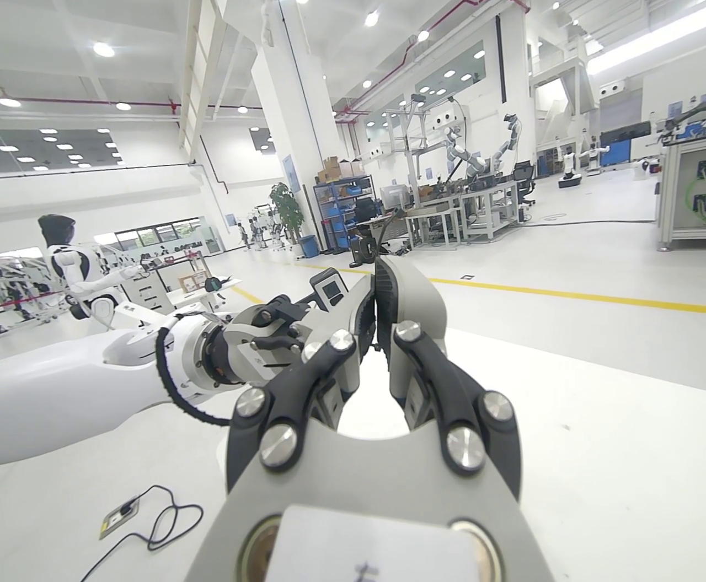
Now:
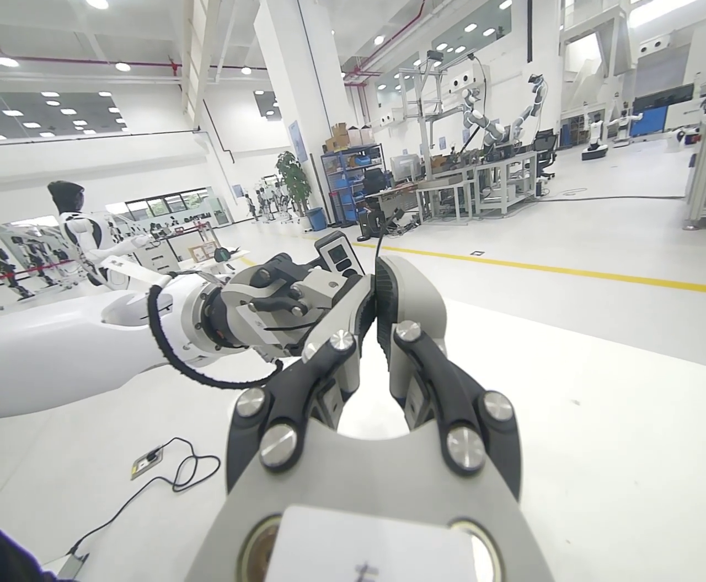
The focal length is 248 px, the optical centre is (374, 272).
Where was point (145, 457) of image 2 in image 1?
[119, 511]
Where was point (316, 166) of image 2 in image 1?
[309, 196]
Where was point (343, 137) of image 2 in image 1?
[335, 169]
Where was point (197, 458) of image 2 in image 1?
[177, 509]
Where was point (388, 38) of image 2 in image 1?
[375, 82]
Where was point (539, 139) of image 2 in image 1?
[518, 169]
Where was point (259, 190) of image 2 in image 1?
[252, 219]
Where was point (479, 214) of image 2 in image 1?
[466, 239]
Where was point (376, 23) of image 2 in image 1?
[364, 70]
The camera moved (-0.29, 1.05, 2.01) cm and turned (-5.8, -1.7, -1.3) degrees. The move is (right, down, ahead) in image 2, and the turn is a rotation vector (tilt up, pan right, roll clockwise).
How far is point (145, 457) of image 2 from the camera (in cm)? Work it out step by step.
In image 1: (119, 511)
Lens distortion: small
Corrected for the turn = (119, 511) rotated by (5.8, 1.7, 1.3) degrees = (149, 456)
Shift in x = 149 − 145 = 4 px, too small to triangulate
Estimated depth ≈ 124.3 cm
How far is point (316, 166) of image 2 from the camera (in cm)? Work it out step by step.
In image 1: (309, 196)
Lens distortion: small
Corrected for the turn = (309, 196) rotated by (5.8, 1.7, 1.3) degrees = (317, 167)
Shift in x = 317 − 316 = 1 px, too small to triangulate
Estimated depth ≈ 469.6 cm
